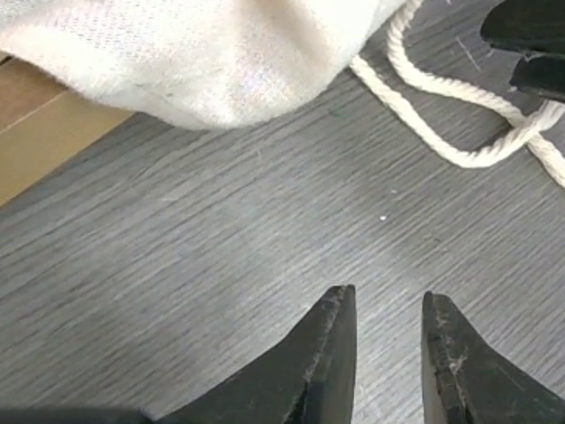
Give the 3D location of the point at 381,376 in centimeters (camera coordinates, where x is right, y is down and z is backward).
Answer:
(3.6, 5.9, -23.8)

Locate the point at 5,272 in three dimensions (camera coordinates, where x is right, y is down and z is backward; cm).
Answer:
(-7.8, 1.8, -20.8)

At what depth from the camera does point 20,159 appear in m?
0.140

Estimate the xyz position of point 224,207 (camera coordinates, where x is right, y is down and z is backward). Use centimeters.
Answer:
(-1.8, -0.1, -23.2)

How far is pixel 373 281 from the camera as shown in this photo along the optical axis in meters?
0.244

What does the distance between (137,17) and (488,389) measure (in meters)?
0.088

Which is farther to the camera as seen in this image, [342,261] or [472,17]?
[472,17]

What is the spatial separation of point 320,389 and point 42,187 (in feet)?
0.497

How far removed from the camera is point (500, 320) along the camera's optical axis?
10.18 inches

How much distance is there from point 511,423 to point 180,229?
16.6 centimetres

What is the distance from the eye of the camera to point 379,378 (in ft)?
0.779

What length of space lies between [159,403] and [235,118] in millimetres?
100

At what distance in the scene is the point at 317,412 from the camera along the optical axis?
8.2 cm

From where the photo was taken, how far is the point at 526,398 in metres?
0.080

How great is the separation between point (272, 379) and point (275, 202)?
148mm

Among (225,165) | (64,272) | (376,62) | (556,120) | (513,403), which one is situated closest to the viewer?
(513,403)

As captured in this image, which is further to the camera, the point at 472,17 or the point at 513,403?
the point at 472,17

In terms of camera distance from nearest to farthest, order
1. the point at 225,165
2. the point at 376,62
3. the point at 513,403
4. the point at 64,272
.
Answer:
the point at 513,403 → the point at 64,272 → the point at 225,165 → the point at 376,62

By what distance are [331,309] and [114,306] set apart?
106 millimetres

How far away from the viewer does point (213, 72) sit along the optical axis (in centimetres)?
14.7

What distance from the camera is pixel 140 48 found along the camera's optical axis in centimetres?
12.6

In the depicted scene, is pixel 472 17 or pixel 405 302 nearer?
pixel 405 302

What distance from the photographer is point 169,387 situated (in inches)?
8.48
